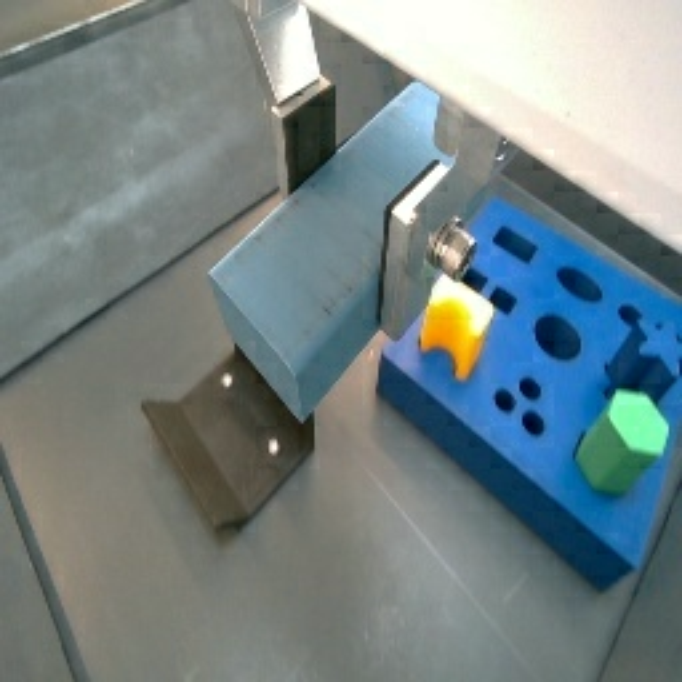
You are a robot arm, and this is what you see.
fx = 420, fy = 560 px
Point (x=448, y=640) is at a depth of 0.317 m.
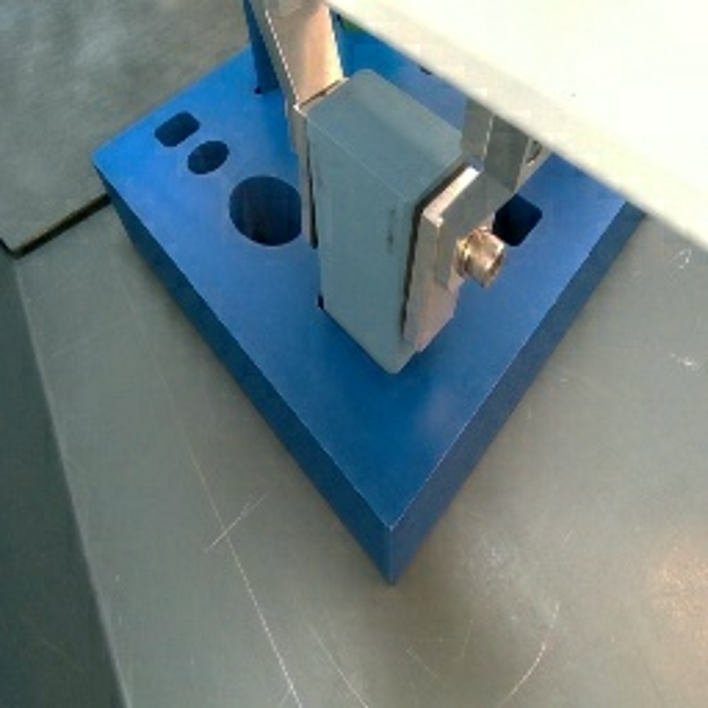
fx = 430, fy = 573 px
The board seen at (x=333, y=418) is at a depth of 0.154 m.
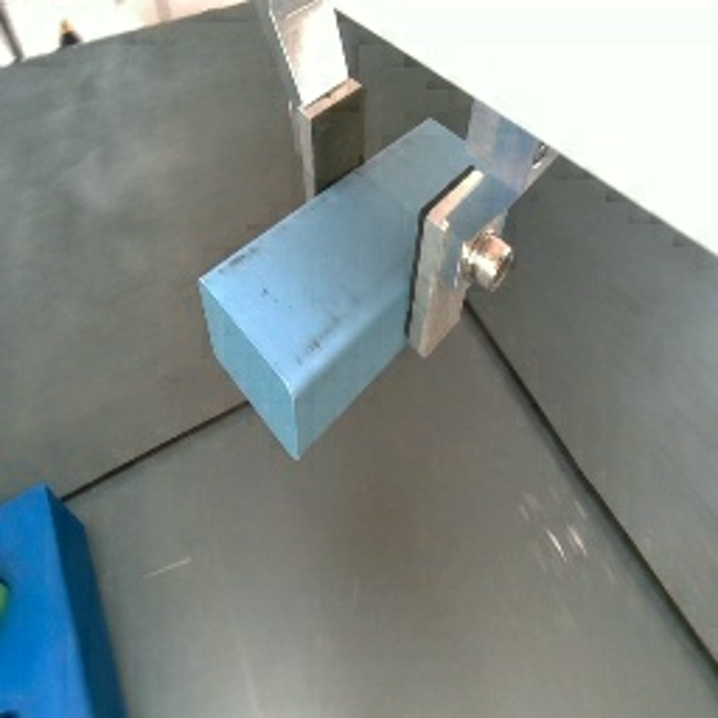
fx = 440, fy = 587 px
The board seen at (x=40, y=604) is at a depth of 0.231 m.
